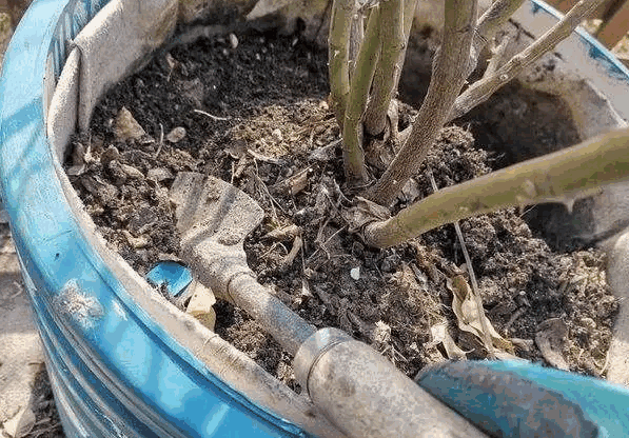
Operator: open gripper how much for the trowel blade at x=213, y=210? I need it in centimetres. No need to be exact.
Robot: approximately 6 centimetres
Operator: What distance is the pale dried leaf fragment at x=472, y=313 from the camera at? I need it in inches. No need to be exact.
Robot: approximately 27 inches
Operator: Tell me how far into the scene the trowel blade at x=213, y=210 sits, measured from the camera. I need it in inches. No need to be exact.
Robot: approximately 27 inches
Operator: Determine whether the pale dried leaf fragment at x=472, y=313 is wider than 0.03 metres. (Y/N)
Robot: N
